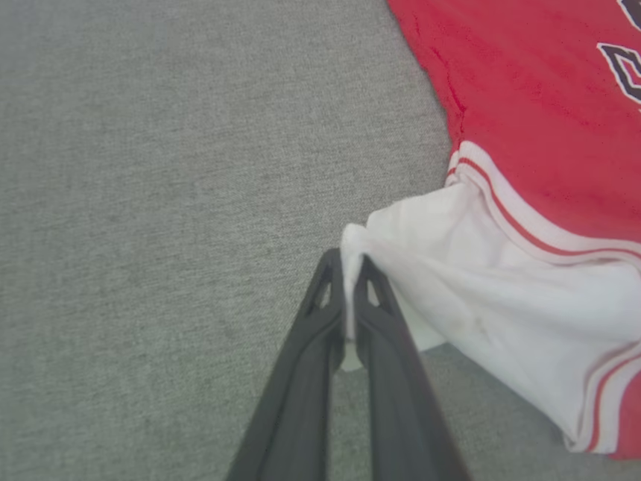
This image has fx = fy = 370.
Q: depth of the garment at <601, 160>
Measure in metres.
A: The camera is 0.148 metres from the garment at <601, 160>.
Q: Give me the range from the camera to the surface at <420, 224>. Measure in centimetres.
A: About 13.9 centimetres from the camera.
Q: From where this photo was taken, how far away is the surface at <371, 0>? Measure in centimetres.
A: About 20.7 centimetres.
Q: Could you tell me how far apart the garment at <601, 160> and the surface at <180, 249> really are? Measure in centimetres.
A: It comes to 18.9 centimetres.
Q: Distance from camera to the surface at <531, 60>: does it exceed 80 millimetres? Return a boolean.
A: true
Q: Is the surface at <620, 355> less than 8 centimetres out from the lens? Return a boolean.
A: false
